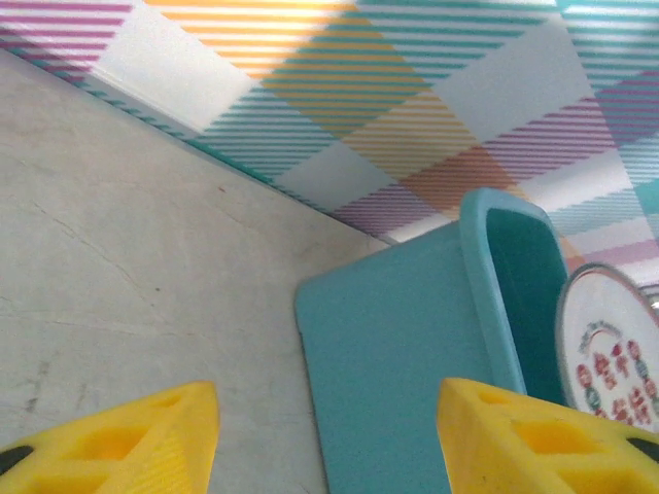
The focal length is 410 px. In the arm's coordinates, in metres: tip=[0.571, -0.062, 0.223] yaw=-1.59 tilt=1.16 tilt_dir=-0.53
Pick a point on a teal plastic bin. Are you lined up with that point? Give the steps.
Teal plastic bin: pixel (456, 301)
Going straight down, the gripper lands at: (46, 430)
Offset right in the image ≈ 0.154 m
Offset up in the image ≈ 0.072 m
Image right, in the arm's axes = (cos(yaw), sin(yaw)) = (cos(-1.59), sin(-1.59)) = (-0.019, -1.000)
Image up, in the arm's axes = (-sin(yaw), cos(yaw)) = (1.000, -0.019)
Move = offset right · image right + offset up · image up = 0.154 · (-0.019, -1.000) + 0.072 · (1.000, -0.019) = (0.069, -0.155) m
Goal = tip + move = (0.571, -0.062) + (0.069, -0.155) = (0.640, -0.217) m
Length of the move = √(0.069² + (-0.155)²) = 0.170 m
Lined up (within 0.02 m)? 0.170 ≥ 0.02, so no
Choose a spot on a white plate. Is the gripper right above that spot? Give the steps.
White plate: pixel (608, 324)
Going straight down, the gripper lands at: (46, 430)
Offset right in the image ≈ 0.299 m
Offset up in the image ≈ 0.077 m
Image right, in the arm's axes = (cos(yaw), sin(yaw)) = (cos(-1.59), sin(-1.59)) = (-0.019, -1.000)
Image up, in the arm's axes = (-sin(yaw), cos(yaw)) = (1.000, -0.019)
Move = offset right · image right + offset up · image up = 0.299 · (-0.019, -1.000) + 0.077 · (1.000, -0.019) = (0.071, -0.300) m
Goal = tip + move = (0.571, -0.062) + (0.071, -0.300) = (0.642, -0.362) m
Length of the move = √(0.071² + (-0.300)²) = 0.308 m
Lined up (within 0.02 m)? 0.308 ≥ 0.02, so no
